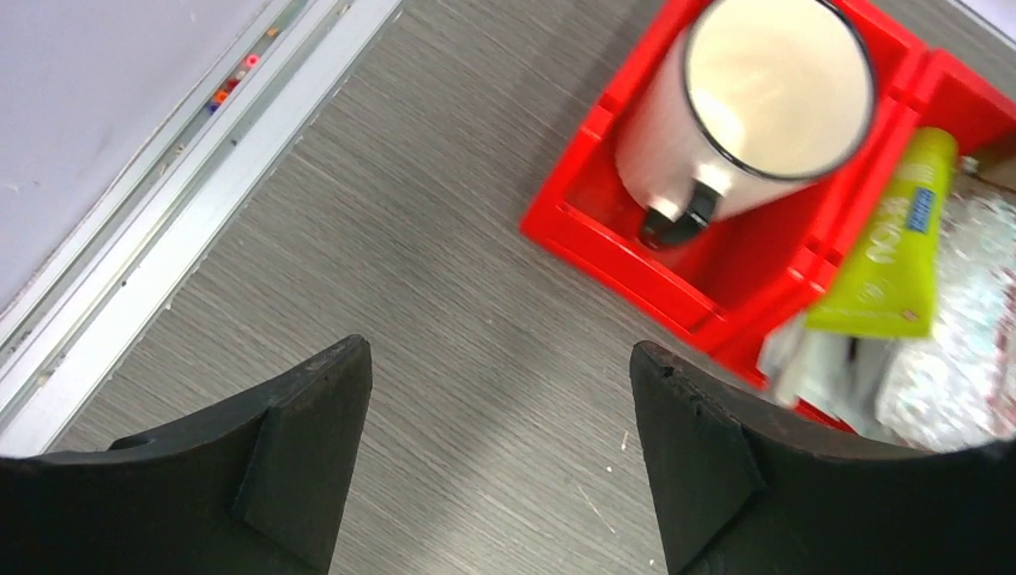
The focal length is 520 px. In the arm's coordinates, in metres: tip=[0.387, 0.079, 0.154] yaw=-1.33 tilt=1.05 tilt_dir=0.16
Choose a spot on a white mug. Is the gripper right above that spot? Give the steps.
White mug: at (749, 120)
Going straight down, the gripper lands at: (466, 365)
Offset right in the picture ≈ 0.119 m
Offset up in the picture ≈ 0.107 m
Picture right, in the arm's axes = (cos(yaw), sin(yaw)) = (cos(-1.33), sin(-1.33)) = (0.238, -0.971)
Picture up, in the arm's axes = (-sin(yaw), cos(yaw)) = (0.971, 0.238)
Move = offset right × picture right + offset up × picture up = 0.119 × (0.238, -0.971) + 0.107 × (0.971, 0.238) = (0.132, -0.090) m
Goal = tip + move = (0.387, 0.079) + (0.132, -0.090) = (0.519, -0.011) m
Length of the move = √(0.132² + (-0.090)²) = 0.160 m
Lined up (within 0.02 m)? 0.160 ≥ 0.02, so no
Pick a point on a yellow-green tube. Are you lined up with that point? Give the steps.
Yellow-green tube: at (876, 304)
Going straight down, the gripper lands at: (466, 365)
Offset right in the picture ≈ 0.170 m
Offset up in the picture ≈ 0.024 m
Picture right, in the arm's axes = (cos(yaw), sin(yaw)) = (cos(-1.33), sin(-1.33)) = (0.238, -0.971)
Picture up, in the arm's axes = (-sin(yaw), cos(yaw)) = (0.971, 0.238)
Move = offset right × picture right + offset up × picture up = 0.170 × (0.238, -0.971) + 0.024 × (0.971, 0.238) = (0.064, -0.159) m
Goal = tip + move = (0.387, 0.079) + (0.064, -0.159) = (0.451, -0.080) m
Length of the move = √(0.064² + (-0.159)²) = 0.171 m
Lined up (within 0.02 m)? 0.171 ≥ 0.02, so no
